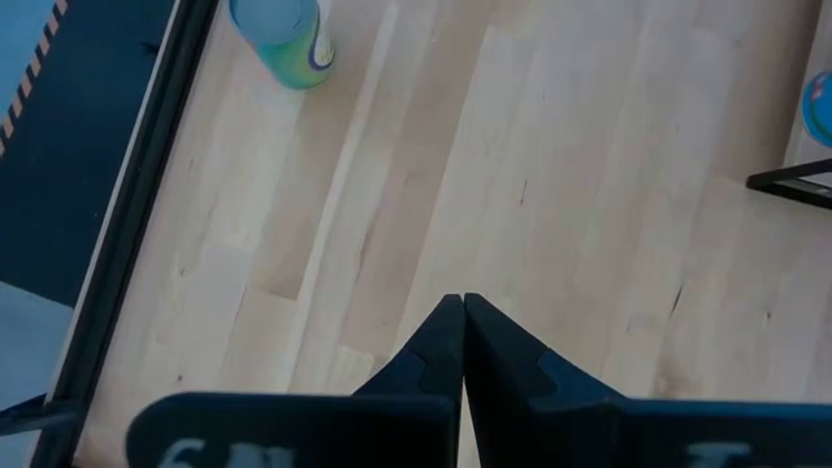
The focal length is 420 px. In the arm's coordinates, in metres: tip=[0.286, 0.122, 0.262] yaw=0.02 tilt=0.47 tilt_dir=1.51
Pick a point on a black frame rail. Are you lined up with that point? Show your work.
Black frame rail: at (53, 415)
Spot straight below the gripper: (420, 296)
Gap right in the picture ~ -0.296 m
Gap up in the picture ~ -0.094 m
Picture right, in the arm's axes = (cos(yaw), sin(yaw)) = (cos(0.02), sin(0.02)) = (1.000, 0.020)
Picture up, in the arm's axes = (-sin(yaw), cos(yaw)) = (-0.020, 1.000)
Move = gap right * picture right + gap up * picture up = -0.296 * (1.000, 0.020) + (-0.094) * (-0.020, 1.000) = (-0.294, -0.100) m
New position = tip + move = (0.286, 0.122) + (-0.294, -0.100) = (-0.008, 0.022) m
Distance to move = sqrt((-0.294)**2 + (-0.100)**2) = 0.311 m
Lined up (within 0.02 m)? 0.311 >= 0.02, so no
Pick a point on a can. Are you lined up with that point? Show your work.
Can: at (278, 25)
Spot straight below the gripper: (420, 296)
Gap right in the picture ~ -0.106 m
Gap up in the picture ~ 0.195 m
Picture right, in the arm's axes = (cos(yaw), sin(yaw)) = (cos(0.02), sin(0.02)) = (1.000, 0.020)
Picture up, in the arm's axes = (-sin(yaw), cos(yaw)) = (-0.020, 1.000)
Move = gap right * picture right + gap up * picture up = -0.106 * (1.000, 0.020) + 0.195 * (-0.020, 1.000) = (-0.110, 0.193) m
New position = tip + move = (0.286, 0.122) + (-0.110, 0.193) = (0.176, 0.315) m
Distance to move = sqrt((-0.110)**2 + 0.193**2) = 0.222 m
Lined up (within 0.02 m)? 0.222 >= 0.02, so no
